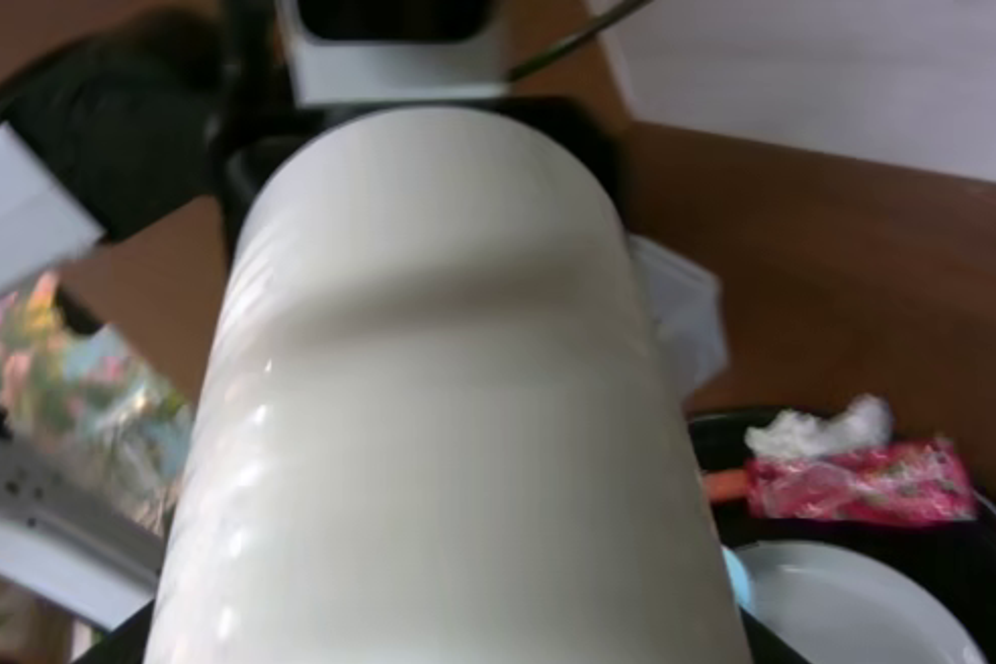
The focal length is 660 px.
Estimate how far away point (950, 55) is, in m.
0.566
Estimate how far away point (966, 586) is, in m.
0.393
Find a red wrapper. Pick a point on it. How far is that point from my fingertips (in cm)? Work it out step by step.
Where the fingertips would meet: at (427, 604), depth ≈ 9.5 cm
Red wrapper: at (841, 482), depth ≈ 45.5 cm
Forward = object depth - fingertip depth = 45.5 - 9.5 = 36.0 cm
Right of the fingertips ≈ 28.8 cm
Down from the fingertips ≈ 4.9 cm
Distance = √(forward² + right² + down²) = √(36.0² + 28.8² + 4.9²) = 46.4 cm
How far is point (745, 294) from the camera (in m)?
0.660
